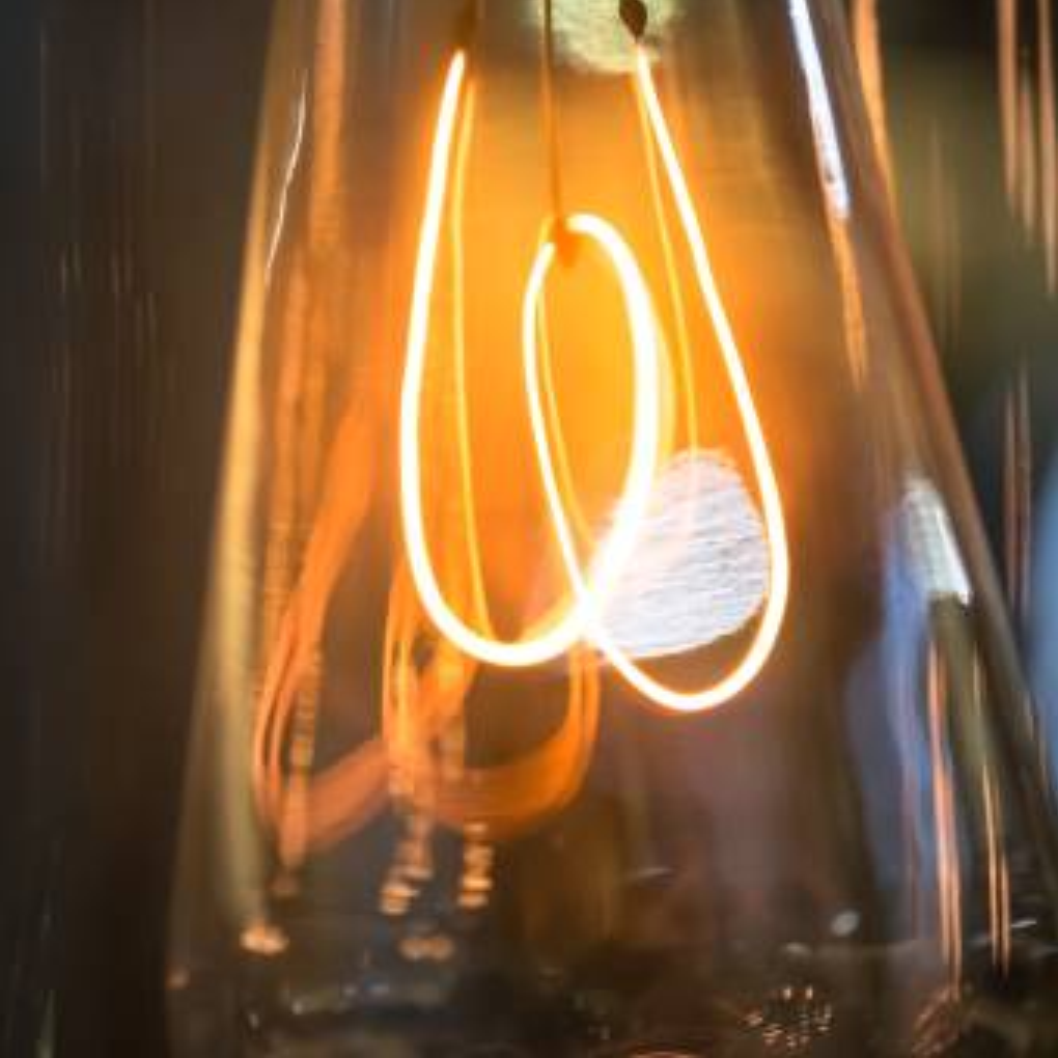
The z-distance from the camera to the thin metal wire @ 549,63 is 23.2 centimeters.
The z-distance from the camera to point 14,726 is 27.0 centimeters.
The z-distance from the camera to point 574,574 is 22.3 centimeters.
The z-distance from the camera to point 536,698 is 22.4 centimeters.
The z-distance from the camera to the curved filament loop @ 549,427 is 22.7 centimeters.
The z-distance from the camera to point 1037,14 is 28.7 centimeters.
